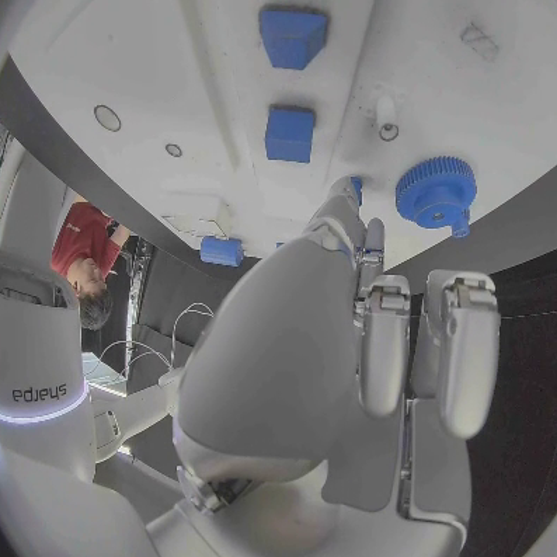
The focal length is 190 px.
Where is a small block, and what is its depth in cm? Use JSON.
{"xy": [288, 131], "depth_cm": 7.7}
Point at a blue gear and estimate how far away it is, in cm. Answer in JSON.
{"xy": [438, 191], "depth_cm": 10.4}
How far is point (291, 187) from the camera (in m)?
0.14
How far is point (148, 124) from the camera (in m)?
0.08
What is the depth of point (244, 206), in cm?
18.4
